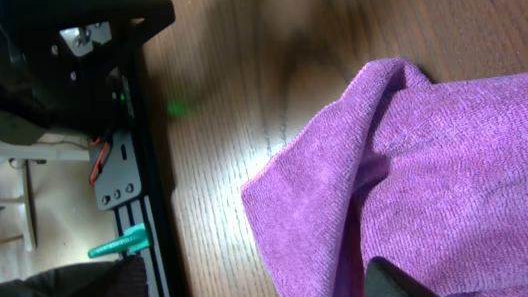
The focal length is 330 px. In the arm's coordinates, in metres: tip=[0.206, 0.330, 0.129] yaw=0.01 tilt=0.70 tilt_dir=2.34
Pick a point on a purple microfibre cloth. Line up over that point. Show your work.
Purple microfibre cloth: at (421, 178)
Spot straight below the gripper: (352, 229)
Gap right in the picture ≈ 0.037 m
Gap up in the picture ≈ 0.031 m
Picture right, in the arm's axes = (cos(yaw), sin(yaw)) = (cos(0.01), sin(0.01)) = (1.000, 0.010)
Picture up, in the arm's axes = (-sin(yaw), cos(yaw)) = (-0.010, 1.000)
Move = gap right × picture right + gap up × picture up = 0.037 × (1.000, 0.010) + 0.031 × (-0.010, 1.000) = (0.037, 0.031) m
New position = tip + move = (0.206, 0.330) + (0.037, 0.031) = (0.243, 0.361) m
Distance to move = √(0.037² + 0.031²) = 0.048 m
Lined up to begin with (within 0.02 m)? 0.048 ≥ 0.02, so no
